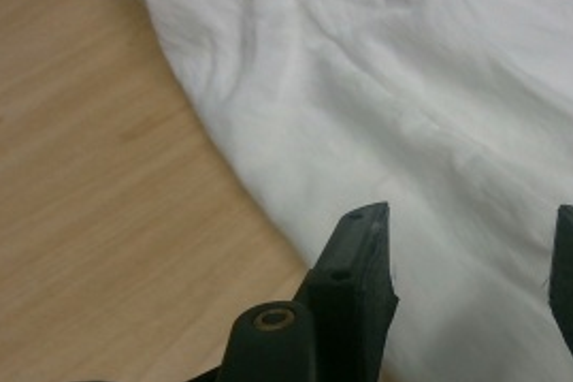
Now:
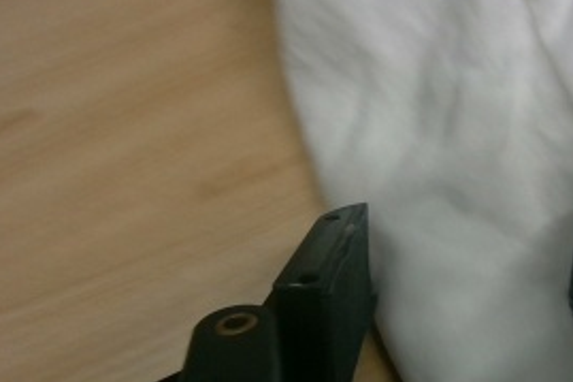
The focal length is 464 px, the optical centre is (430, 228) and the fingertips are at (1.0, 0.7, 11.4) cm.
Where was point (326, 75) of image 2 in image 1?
[188, 48]
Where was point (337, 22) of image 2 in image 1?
[187, 15]
